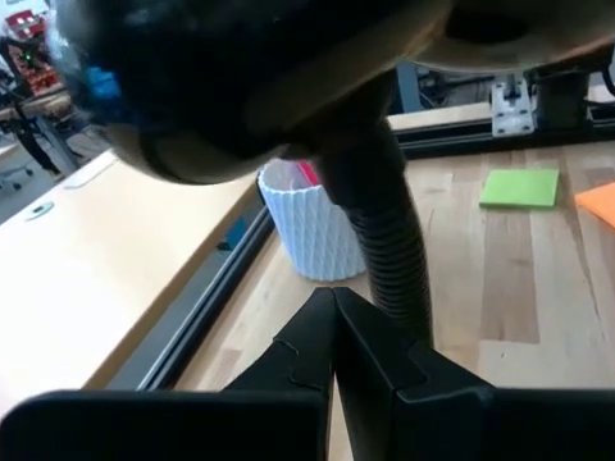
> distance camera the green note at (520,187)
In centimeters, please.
47.7cm
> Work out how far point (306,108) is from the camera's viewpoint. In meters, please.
0.084m
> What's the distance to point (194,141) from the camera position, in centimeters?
8.0cm
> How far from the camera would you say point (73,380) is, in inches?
18.4in
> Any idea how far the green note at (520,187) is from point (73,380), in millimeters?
559mm
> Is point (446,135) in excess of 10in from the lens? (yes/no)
Yes
